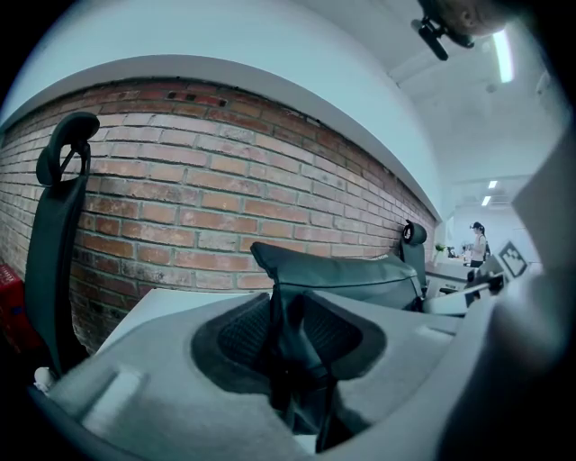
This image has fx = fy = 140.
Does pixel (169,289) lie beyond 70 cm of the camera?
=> No
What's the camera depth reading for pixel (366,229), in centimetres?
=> 65.6 cm
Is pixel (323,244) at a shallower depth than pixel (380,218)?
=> Yes
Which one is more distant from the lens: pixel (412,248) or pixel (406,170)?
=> Pixel (412,248)
